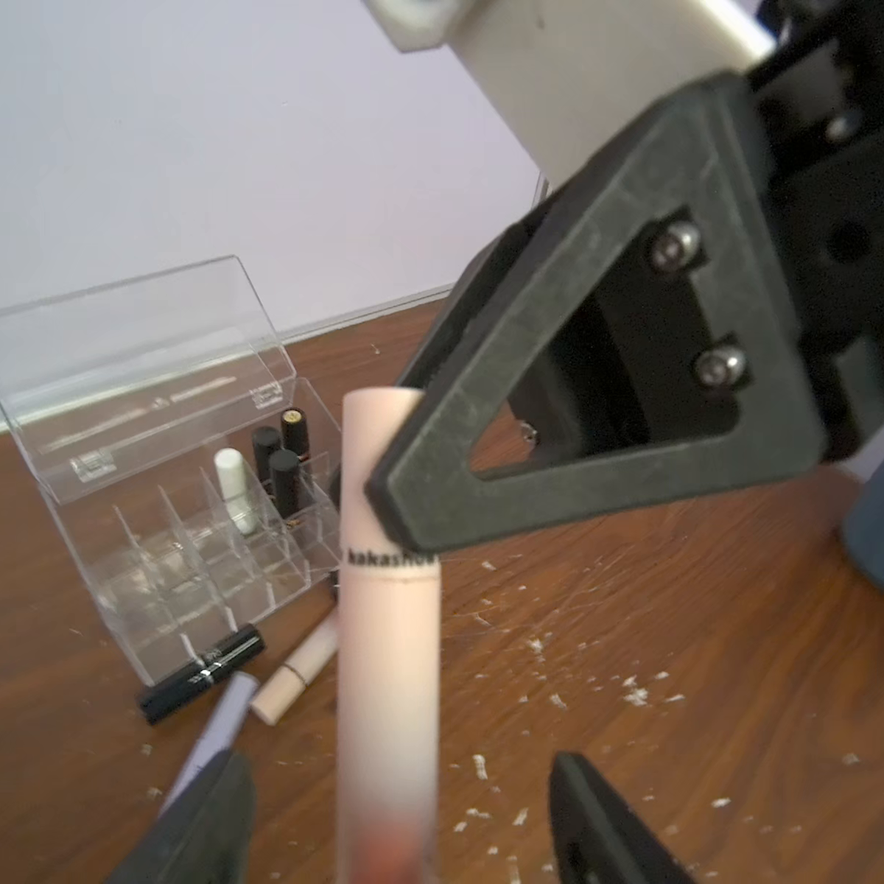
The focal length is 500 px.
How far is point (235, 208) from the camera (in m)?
0.50
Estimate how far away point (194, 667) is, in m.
0.30
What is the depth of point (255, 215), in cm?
51.5
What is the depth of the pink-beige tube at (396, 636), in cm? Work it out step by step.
Physical span ≈ 1.7 cm
Edge pixels: (338, 635), (439, 637)
Span in pixels = √((439 - 338)² + (637 - 635)²) = 101 px
Depth = focal length · physical span / span in pixels = 500 · 1.7 / 101 = 8.4 cm
